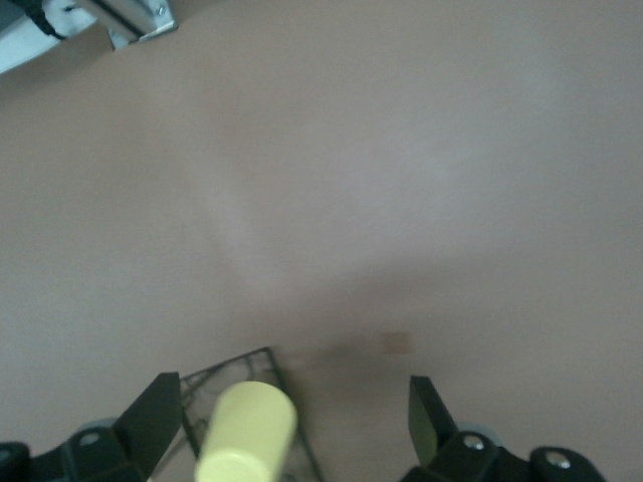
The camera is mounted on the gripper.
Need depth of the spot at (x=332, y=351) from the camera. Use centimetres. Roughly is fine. 43 cm
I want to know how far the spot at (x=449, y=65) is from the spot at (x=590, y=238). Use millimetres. 226 mm
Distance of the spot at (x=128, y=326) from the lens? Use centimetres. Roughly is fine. 46 cm
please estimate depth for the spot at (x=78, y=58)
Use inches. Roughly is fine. 18 in
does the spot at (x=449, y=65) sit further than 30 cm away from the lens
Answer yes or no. yes
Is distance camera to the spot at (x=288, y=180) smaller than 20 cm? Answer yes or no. no
